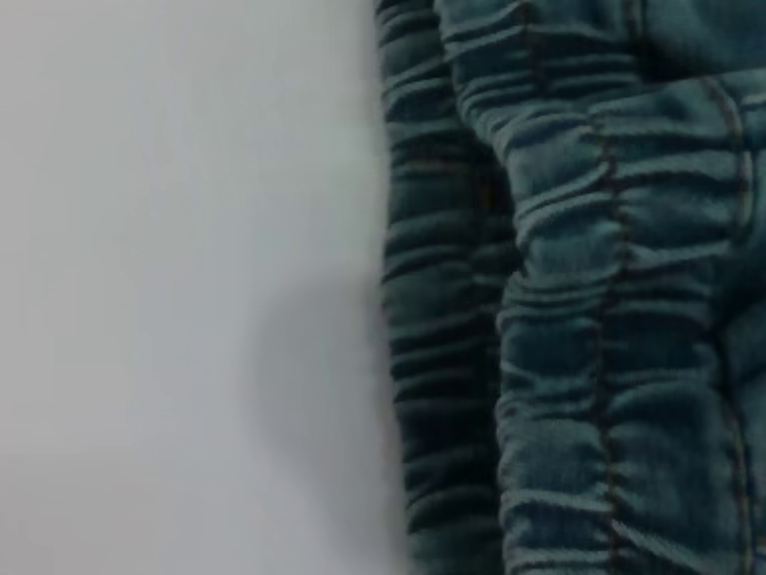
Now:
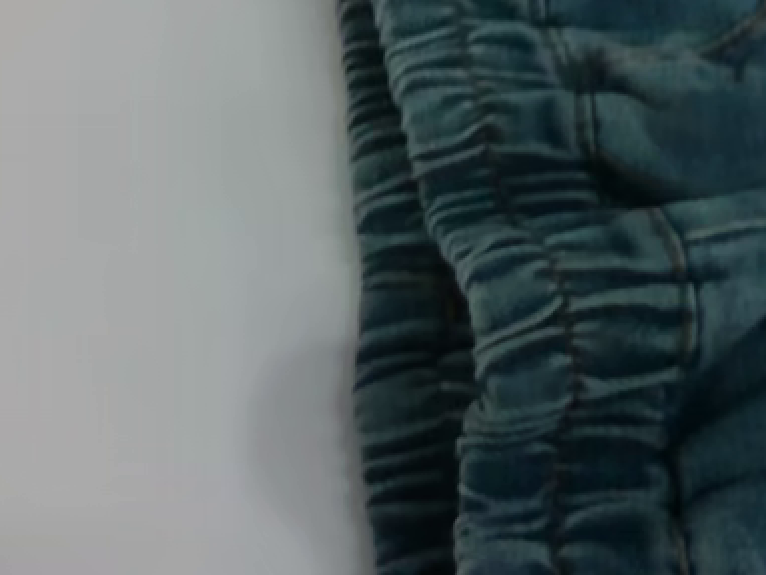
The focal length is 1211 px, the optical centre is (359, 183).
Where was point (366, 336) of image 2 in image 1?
[395, 227]
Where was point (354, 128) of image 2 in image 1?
[382, 12]
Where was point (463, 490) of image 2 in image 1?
[506, 366]
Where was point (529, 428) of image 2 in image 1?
[576, 298]
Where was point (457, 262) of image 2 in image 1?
[495, 135]
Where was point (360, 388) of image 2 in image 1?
[389, 280]
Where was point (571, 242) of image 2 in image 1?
[617, 110]
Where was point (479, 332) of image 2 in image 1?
[520, 197]
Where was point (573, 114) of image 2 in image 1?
out of view
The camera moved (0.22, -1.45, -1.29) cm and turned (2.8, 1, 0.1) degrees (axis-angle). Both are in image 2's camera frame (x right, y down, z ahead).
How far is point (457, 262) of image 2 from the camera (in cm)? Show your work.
Same point in image 1: (495, 135)
Lens distortion: small
With the camera's turn undone = (495, 135) rotated by (-2.8, -1, -0.1) degrees = (474, 194)
Parallax in y = 194 - 262 = -68 px
Pixels from centre = 194 - 183 = 11 px
Depth = (focal length * move down - pixels from centre * move ahead) / parallax = (1211 * (-1.45) - 11 * (-1.29)) / (-68) = (-1755.95 - (-14.19)) / (-68) = -1741.76 / (-68) = 25.6 cm
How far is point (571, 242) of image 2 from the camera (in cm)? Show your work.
Same point in image 1: (617, 110)
Lens distortion: small
With the camera's turn undone = (617, 110) rotated by (-2.8, -1, -0.1) degrees = (594, 169)
Parallax in y = 169 - 242 = -73 px
Pixels from centre = 169 - 183 = -14 px
Depth = (focal length * move down - pixels from centre * move ahead) / parallax = (1211 * (-1.45) - (-14) * (-1.29)) / (-73) = (-1755.95 - 18.06) / (-73) = -1774.01 / (-73) = 24.3 cm
